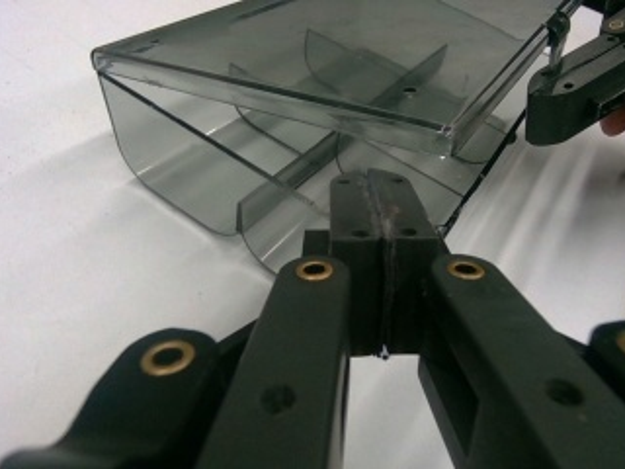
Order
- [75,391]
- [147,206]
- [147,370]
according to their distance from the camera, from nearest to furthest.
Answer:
[147,370] < [75,391] < [147,206]

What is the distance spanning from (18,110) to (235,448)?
0.203 m

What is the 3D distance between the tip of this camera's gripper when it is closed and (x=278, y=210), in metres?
0.033

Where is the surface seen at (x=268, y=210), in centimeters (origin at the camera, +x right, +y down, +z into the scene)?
(-1.3, -0.8, 13.3)

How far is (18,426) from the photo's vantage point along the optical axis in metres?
0.114

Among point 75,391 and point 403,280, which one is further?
point 75,391

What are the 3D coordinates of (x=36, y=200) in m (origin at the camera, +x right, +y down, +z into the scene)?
(-0.100, -0.012, 0.161)

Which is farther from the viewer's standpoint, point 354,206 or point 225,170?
point 225,170

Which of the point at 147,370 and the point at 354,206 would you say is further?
the point at 354,206

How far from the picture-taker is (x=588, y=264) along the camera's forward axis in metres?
0.187

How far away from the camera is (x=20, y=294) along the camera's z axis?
0.137 m

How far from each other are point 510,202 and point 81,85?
21.7cm

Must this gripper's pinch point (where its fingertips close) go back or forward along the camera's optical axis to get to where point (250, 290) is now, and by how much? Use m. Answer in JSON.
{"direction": "forward", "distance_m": 0.043}

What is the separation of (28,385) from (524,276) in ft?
0.586

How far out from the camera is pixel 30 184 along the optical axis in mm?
166

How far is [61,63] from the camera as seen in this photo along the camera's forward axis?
0.714ft

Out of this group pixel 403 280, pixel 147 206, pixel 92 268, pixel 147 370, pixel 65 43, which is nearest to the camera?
pixel 147 370

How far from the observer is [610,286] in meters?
0.180

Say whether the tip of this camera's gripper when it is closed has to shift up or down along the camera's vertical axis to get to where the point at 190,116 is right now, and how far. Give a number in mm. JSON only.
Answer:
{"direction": "up", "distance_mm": 48}

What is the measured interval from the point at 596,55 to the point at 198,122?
0.164m

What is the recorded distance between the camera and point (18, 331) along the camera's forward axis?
0.426 feet

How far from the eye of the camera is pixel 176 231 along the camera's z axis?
0.532ft

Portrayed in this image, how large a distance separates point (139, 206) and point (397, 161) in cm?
11.9

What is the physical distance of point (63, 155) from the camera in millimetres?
178

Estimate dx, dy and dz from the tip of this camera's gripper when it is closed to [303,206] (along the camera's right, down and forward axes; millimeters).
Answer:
(-15, -4, 16)

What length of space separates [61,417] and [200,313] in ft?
0.148

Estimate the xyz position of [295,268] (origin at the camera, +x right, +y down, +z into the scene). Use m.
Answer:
(-0.003, 0.006, 0.077)
